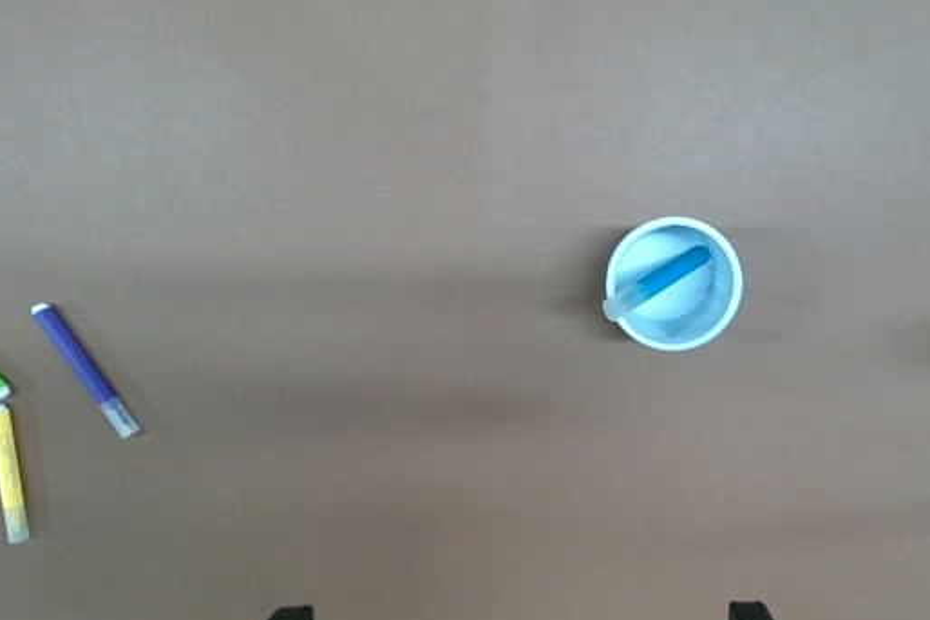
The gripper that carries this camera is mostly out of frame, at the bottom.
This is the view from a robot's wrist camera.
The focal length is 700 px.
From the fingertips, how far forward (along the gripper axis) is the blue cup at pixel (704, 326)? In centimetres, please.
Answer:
33.1 cm
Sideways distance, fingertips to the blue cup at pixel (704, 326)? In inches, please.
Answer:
4.3 in to the right
